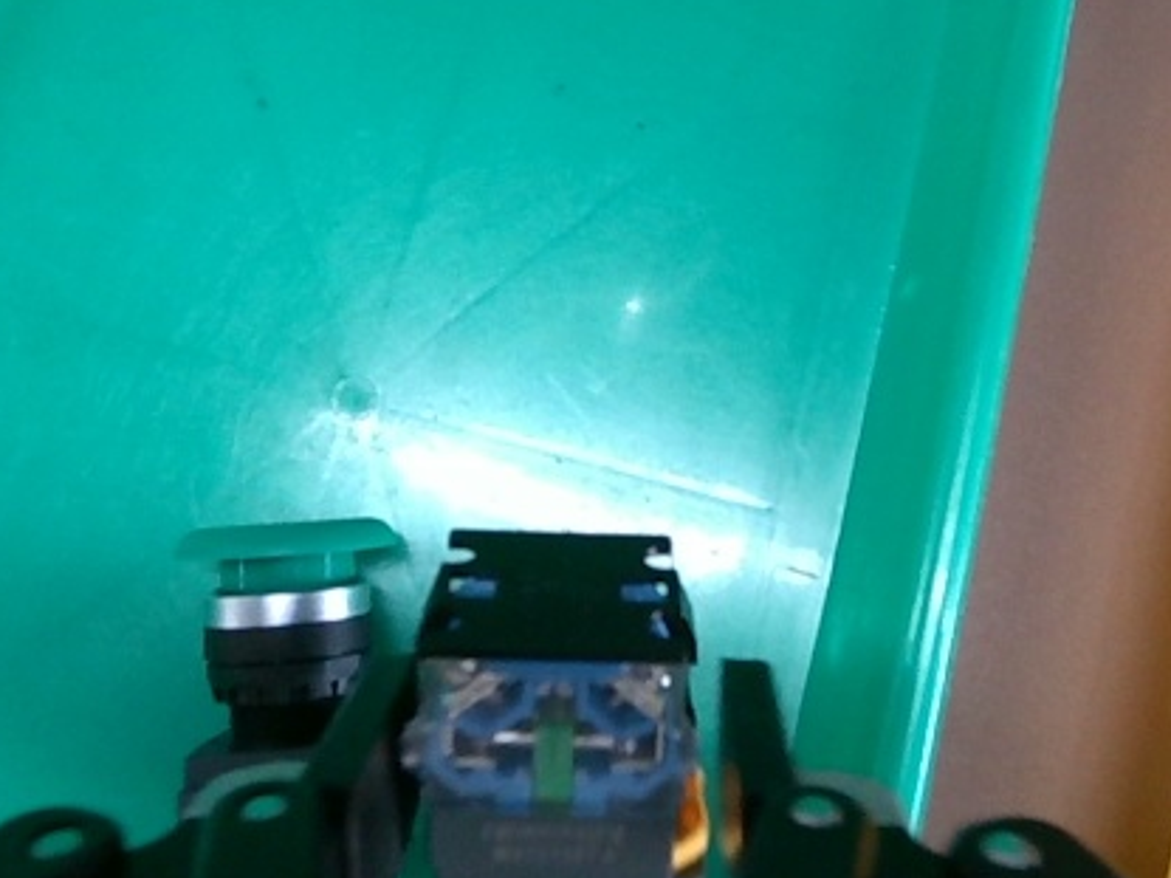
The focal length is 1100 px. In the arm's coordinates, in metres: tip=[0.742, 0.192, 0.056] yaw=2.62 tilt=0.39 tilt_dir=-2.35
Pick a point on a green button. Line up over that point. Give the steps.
Green button: pixel (557, 636)
Going straight down, the gripper lands at: (575, 724)
Offset right in the picture ≈ -0.004 m
Offset up in the picture ≈ 0.014 m
Picture right, in the arm's axes = (cos(yaw), sin(yaw)) = (cos(2.62), sin(2.62)) = (-0.867, 0.498)
Picture up, in the arm's axes = (-sin(yaw), cos(yaw)) = (-0.498, -0.867)
Move = offset right × picture right + offset up × picture up = -0.004 × (-0.867, 0.498) + 0.014 × (-0.498, -0.867) = (-0.004, -0.014) m
Target = tip + move = (0.742, 0.192) + (-0.004, -0.014) = (0.738, 0.178) m
Distance to move = √((-0.004)² + (-0.014)²) = 0.015 m
Lined up to begin with (within 0.02 m)? 0.015 < 0.02, so yes
